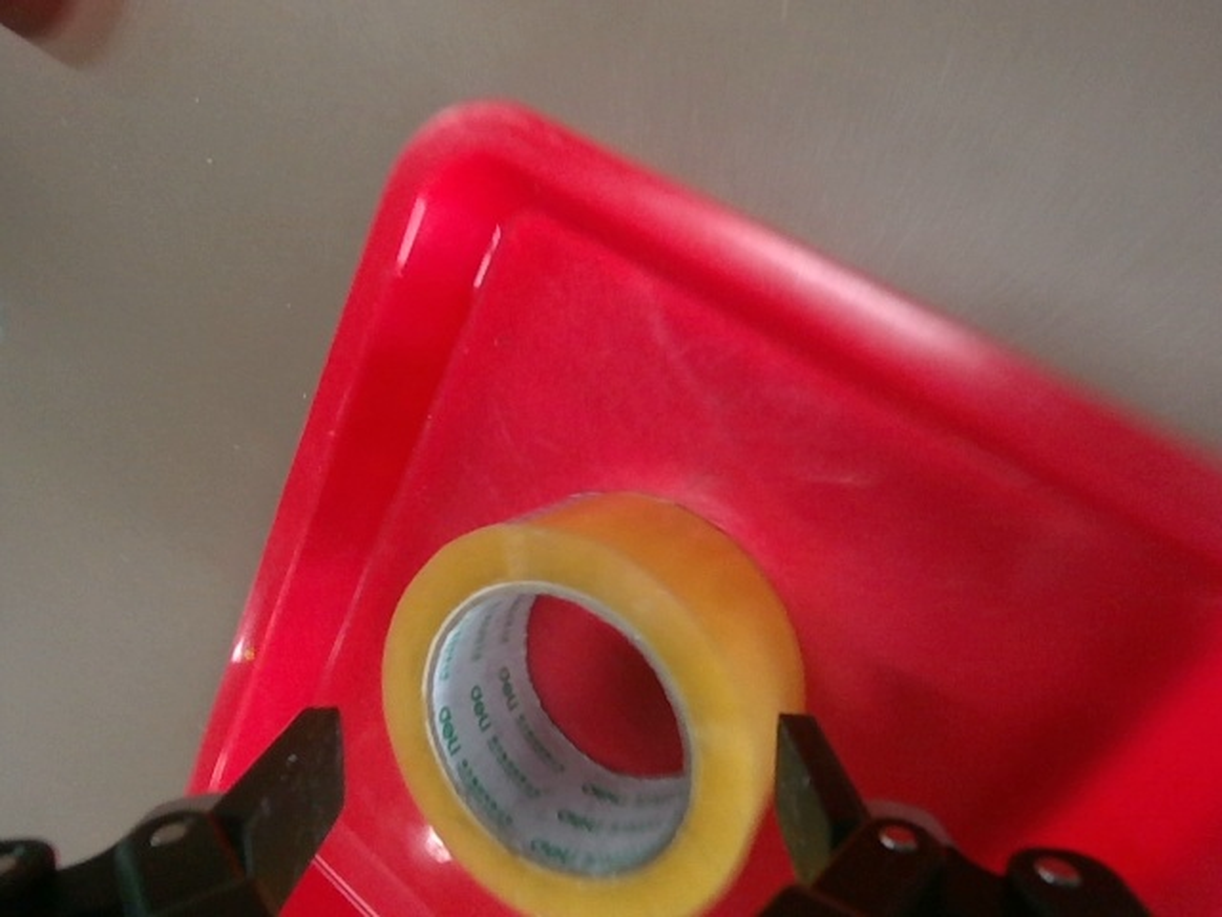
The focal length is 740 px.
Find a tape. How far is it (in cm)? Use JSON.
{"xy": [566, 835], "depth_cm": 20.8}
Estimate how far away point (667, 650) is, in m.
0.164
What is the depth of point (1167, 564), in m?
0.159
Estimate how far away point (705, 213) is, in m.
0.172
